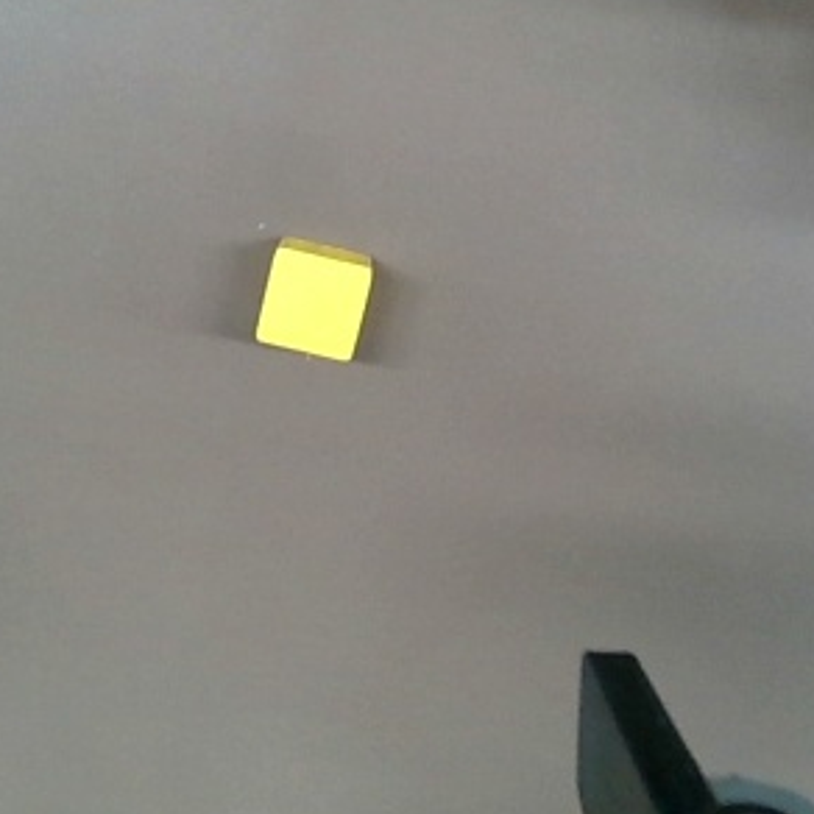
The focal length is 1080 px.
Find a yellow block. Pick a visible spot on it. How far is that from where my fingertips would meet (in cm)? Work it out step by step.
Where the fingertips would meet: at (273, 678), depth: about 16.4 cm
Yellow block: at (316, 296), depth: about 53.6 cm
Forward = object depth - fingertip depth = 53.6 - 16.4 = 37.2 cm
Right of the fingertips: about -0.3 cm
Down from the fingertips: about -5.4 cm
Distance = sqrt(forward^2 + right^2 + down^2) = sqrt(37.2^2 + (-0.3)^2 + (-5.4)^2) = 37.6 cm
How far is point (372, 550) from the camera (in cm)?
60.9
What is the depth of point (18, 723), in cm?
63.1
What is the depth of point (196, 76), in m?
0.569
